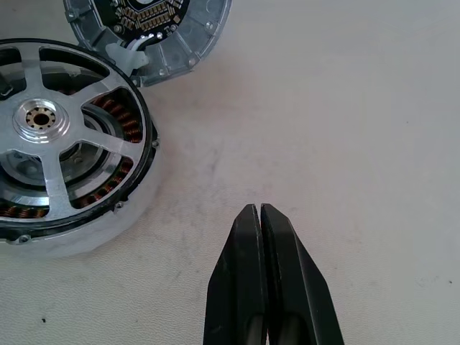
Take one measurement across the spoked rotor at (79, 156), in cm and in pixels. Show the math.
True size ≈ 8.8 cm
Edges: (79, 47), (79, 252)
Size in pixels = 252 − 47 = 205 px
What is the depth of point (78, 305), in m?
0.114
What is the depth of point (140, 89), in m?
0.175
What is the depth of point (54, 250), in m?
0.111
